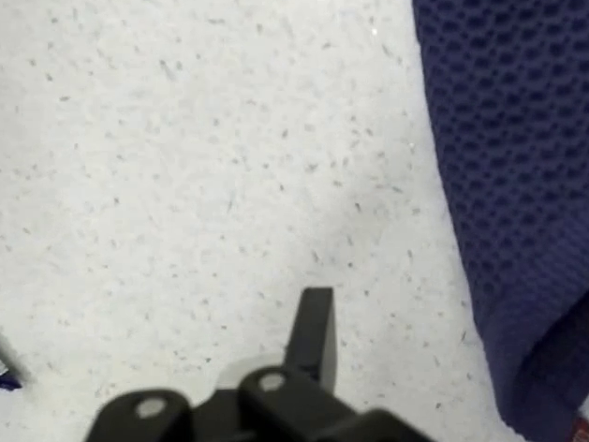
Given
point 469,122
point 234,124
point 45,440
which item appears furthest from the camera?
point 45,440

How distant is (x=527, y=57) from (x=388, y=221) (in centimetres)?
7.1

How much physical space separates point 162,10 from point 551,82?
0.409 feet

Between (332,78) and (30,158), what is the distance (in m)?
0.12

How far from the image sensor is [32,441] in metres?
0.32

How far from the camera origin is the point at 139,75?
0.24m

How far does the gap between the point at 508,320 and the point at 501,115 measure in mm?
54

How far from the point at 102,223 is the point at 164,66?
6.7 centimetres

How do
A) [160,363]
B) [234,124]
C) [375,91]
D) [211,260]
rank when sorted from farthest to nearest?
[160,363] > [211,260] > [234,124] > [375,91]

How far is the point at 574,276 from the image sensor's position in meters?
0.16

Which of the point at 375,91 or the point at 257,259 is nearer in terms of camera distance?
the point at 375,91

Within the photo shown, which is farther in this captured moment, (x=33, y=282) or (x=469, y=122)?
(x=33, y=282)

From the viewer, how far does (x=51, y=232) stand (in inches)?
10.81

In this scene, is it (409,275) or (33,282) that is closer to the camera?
(409,275)

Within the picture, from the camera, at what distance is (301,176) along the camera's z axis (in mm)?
223

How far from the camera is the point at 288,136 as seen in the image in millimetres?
221

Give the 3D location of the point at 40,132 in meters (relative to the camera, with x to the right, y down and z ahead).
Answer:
(-0.089, -0.032, 0.261)

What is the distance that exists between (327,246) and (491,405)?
77mm

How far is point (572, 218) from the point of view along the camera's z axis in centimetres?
16.7

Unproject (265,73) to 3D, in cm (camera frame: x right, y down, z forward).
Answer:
(-0.8, -4.6, 21.7)

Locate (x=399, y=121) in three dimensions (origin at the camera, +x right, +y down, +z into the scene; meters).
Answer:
(0.032, -0.030, 0.204)

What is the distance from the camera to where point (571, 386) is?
0.673 ft

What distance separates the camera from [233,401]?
0.12m
